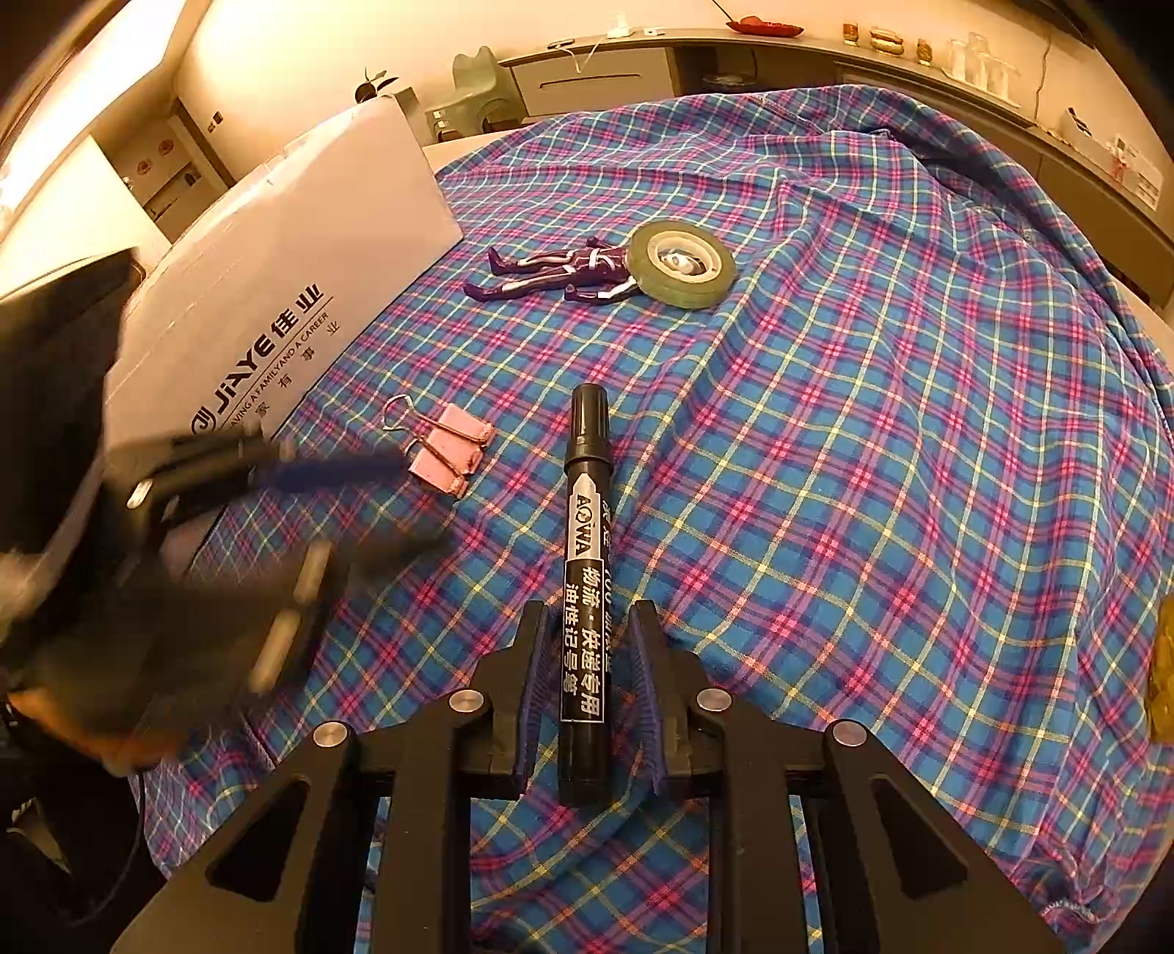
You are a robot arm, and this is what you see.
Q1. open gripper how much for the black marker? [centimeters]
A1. Around 1.3 centimetres across.

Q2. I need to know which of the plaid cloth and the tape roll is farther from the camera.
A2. Looks like the tape roll.

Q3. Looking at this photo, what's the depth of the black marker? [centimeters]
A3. The black marker sits about 12.2 centimetres away.

